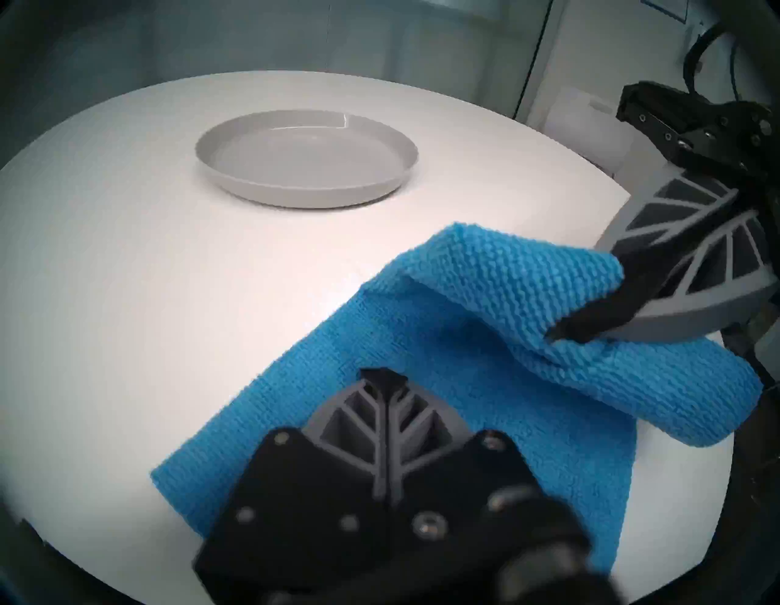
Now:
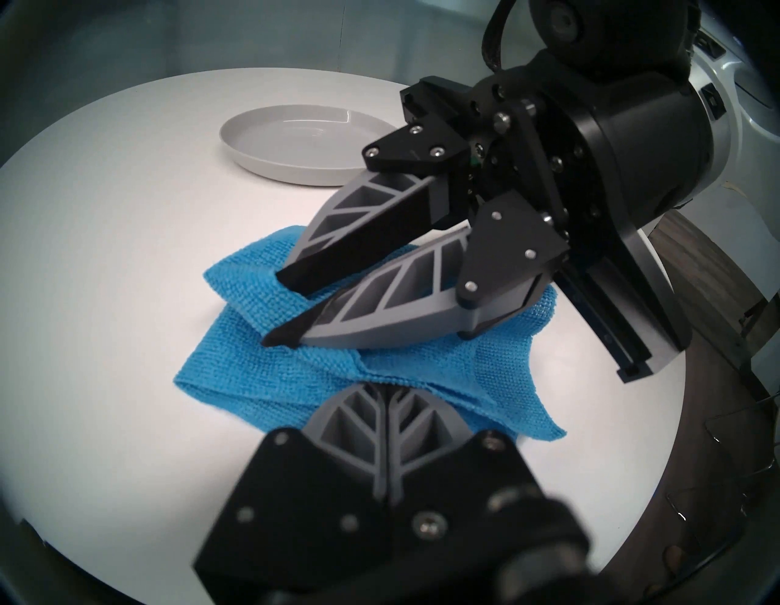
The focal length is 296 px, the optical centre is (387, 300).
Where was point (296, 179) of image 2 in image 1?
[291, 200]
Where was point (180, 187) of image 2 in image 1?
[152, 216]
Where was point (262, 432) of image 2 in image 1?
hidden
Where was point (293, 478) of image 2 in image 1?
on the gripper
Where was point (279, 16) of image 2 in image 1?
[263, 17]
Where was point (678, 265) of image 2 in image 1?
hidden
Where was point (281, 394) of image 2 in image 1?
hidden
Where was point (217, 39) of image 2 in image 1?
[198, 44]
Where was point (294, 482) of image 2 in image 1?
on the gripper
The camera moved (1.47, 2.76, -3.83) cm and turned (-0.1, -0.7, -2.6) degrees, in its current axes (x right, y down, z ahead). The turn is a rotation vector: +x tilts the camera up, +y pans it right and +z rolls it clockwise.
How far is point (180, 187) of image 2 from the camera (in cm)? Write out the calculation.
Same point in image 1: (152, 216)
Lens distortion: too large to triangulate
Depth ≈ 21.5 cm
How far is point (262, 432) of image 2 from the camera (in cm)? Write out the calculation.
Same point in image 1: hidden, so can't triangulate
Depth ≈ 12.1 cm
